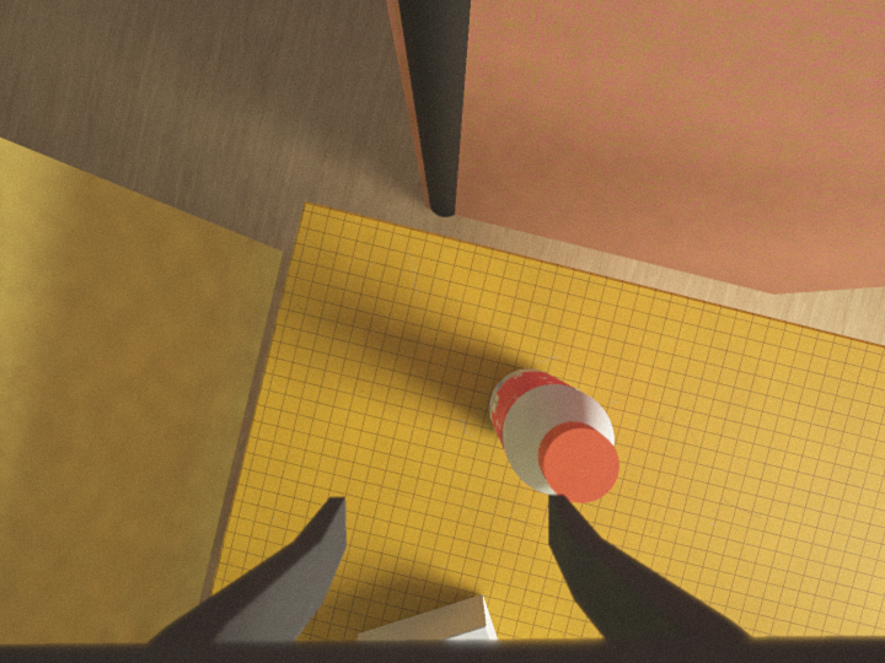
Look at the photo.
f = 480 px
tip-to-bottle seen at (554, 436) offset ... Right: 44 mm, up: 8 mm and forward: 60 mm.
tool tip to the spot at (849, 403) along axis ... 179 mm.
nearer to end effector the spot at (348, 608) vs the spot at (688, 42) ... The spot at (348, 608).
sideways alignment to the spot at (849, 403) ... Right: 261 mm.
